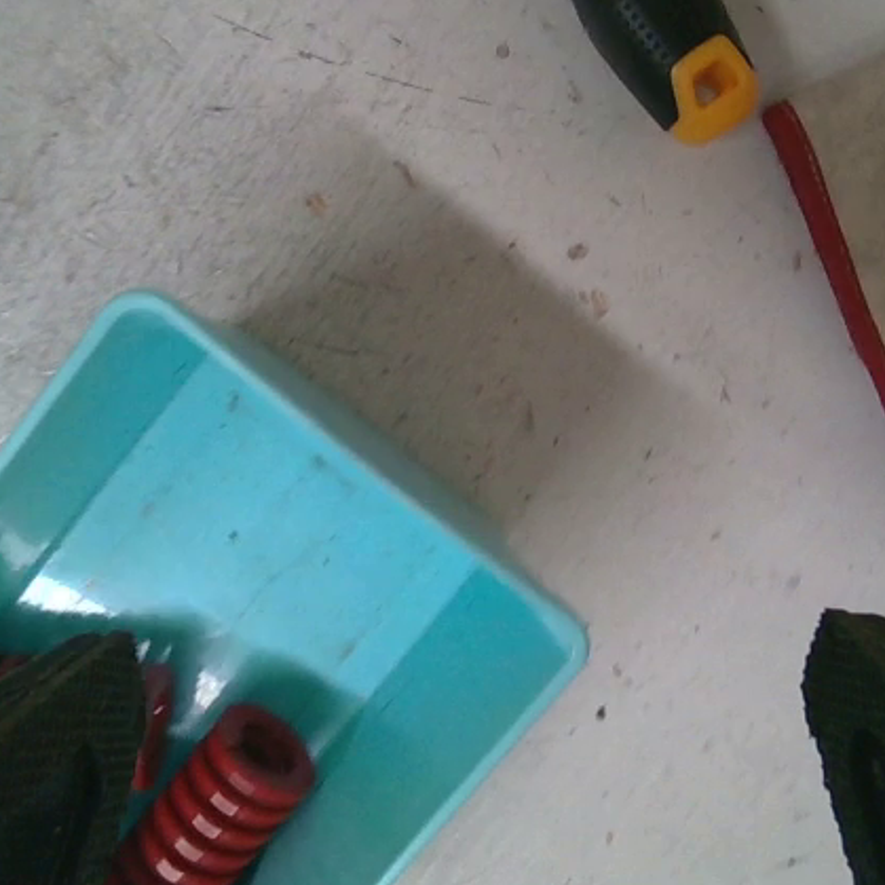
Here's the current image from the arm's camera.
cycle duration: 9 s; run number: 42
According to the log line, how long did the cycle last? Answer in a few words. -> 9 seconds
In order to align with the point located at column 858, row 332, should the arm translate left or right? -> right
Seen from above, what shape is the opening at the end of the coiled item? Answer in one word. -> round
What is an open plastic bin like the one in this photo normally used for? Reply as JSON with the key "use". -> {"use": "holding and storing small items"}
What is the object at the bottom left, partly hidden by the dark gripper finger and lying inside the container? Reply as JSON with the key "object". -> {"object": "red coil spring"}
